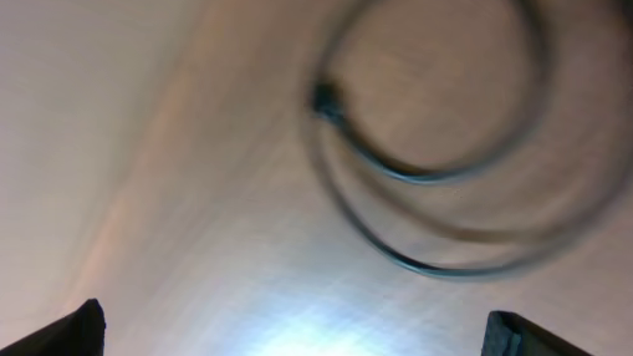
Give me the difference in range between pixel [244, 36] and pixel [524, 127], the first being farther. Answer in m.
Around 0.088 m.
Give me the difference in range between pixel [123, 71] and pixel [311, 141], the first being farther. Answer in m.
Around 0.077 m.
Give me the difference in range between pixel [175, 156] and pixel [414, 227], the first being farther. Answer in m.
Around 0.103 m.
